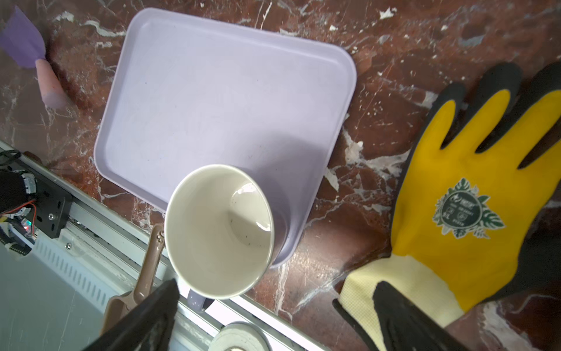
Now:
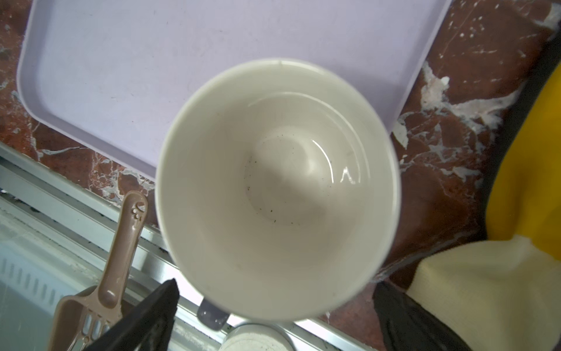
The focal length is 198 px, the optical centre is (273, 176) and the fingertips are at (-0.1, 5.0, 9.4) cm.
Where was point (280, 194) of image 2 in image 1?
[253, 225]
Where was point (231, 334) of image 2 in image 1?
[222, 330]
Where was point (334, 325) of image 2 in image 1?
[296, 326]
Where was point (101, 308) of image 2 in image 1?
[135, 305]
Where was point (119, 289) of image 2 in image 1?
[147, 292]
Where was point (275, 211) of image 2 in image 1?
[249, 236]
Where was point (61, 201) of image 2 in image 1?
[113, 229]
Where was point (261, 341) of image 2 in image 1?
[241, 335]
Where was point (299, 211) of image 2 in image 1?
[264, 237]
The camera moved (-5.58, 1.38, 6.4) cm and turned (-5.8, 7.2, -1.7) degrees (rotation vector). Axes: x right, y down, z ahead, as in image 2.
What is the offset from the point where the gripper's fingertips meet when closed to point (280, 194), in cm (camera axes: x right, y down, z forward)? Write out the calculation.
Match in image 1: (253, 225)
Lens distortion: small
Without the rotation = (253, 225) rotated by (5.8, -7.2, 1.7) degrees = (227, 204)
Disparity in x = 227 − 280 = -53 px
Pixels from centre = 227 − 273 = -46 px
Depth = (focal length × move right − pixels from centre × move ahead) ÷ disparity = (198 × (-5.58) − (-46) × 6.4) ÷ (-53) = (-1104.84 − (-294.4)) ÷ (-53) = -810.44 ÷ (-53) = 15.3 cm
Right of the camera = (x − centre x) × depth ÷ focal length = (280 − 273) × 15.3 ÷ 198 = 0.5 cm
Down from the camera = (y − centre y) × depth ÷ focal length = (194 − 176) × 15.3 ÷ 198 = 1.4 cm
Offset = (right, down, depth) − fingertips = (0.5, 1.4, 15.3) − (-0.1, 5.0, 9.4) = (0.6, -3.6, 5.9) cm
Would the fingertips close on that exact spot? no
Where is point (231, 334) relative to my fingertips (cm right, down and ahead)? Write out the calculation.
Match in image 1: (222, 330)
Lens distortion: small
Without the rotation = (222, 330) rotated by (5.8, -7.2, 1.7) degrees = (195, 304)
Disparity in x = 195 − 231 = -36 px
Pixels from centre = 195 − 273 = -78 px
Depth = (focal length × move right − pixels from centre × move ahead) ÷ disparity = (198 × (-5.58) − (-78) × 6.4) ÷ (-36) = (-1104.84 − (-499.2)) ÷ (-36) = -605.64 ÷ (-36) = 16.8 cm
Right of the camera ≈ -3.5 cm
Down from the camera ≈ 12.5 cm
Offset = (right, down, depth) − fingertips = (-3.5, 12.5, 16.8) − (-0.1, 5.0, 9.4) = (-3.4, 7.5, 7.4) cm
Would the fingertips close on that exact spot? no
